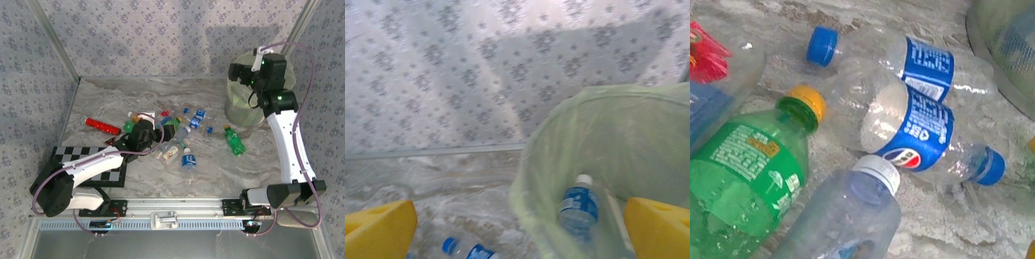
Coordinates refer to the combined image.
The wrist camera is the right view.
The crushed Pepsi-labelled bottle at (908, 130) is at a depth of 27 cm.
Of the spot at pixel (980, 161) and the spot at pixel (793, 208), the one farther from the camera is the spot at pixel (980, 161).
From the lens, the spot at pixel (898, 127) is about 27 cm away.
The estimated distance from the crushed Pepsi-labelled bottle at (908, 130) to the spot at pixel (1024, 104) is 21 cm.
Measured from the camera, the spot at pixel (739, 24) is 32 cm away.
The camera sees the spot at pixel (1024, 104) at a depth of 44 cm.
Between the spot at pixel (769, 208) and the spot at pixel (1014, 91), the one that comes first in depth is the spot at pixel (769, 208).
